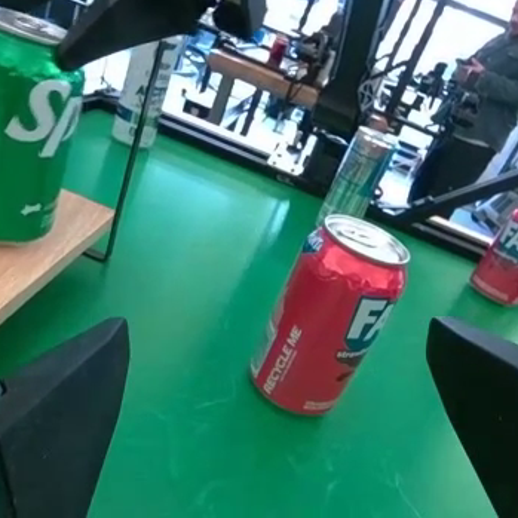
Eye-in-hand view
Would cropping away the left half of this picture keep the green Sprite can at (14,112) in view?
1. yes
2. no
2.
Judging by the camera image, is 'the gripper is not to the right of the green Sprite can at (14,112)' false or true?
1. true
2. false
2.
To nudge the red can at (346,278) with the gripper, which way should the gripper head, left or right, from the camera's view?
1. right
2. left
1.
